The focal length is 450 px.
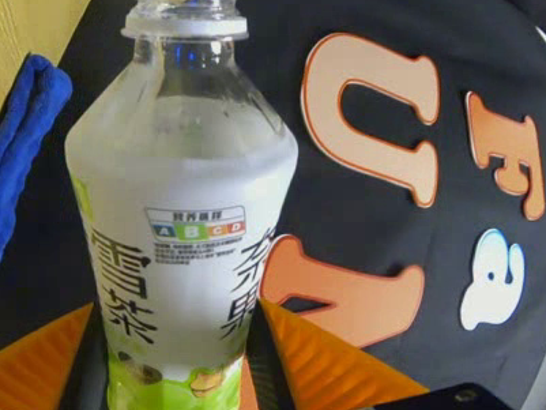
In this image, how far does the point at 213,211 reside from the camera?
0.297 feet

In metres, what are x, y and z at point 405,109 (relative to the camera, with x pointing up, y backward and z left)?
(0.165, -0.683, -0.222)

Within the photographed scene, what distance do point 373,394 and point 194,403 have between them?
6.6cm

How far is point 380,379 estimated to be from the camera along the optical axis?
0.11 meters

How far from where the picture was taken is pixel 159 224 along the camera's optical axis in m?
0.09

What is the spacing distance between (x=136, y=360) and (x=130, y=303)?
0.03 m

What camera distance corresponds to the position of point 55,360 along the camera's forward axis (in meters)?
0.11

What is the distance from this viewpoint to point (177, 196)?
86mm

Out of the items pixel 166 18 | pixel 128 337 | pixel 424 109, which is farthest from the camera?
pixel 424 109

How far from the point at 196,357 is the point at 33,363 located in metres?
0.05

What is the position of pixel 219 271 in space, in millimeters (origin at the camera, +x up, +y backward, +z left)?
(-18, -104, 12)

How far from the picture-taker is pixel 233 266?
0.11 metres

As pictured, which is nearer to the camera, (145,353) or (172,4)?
(172,4)

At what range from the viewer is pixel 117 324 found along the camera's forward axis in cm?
11.7

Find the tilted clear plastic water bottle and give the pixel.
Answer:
[180, 211]

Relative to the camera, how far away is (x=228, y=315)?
118 millimetres

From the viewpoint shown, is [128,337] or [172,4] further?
[128,337]
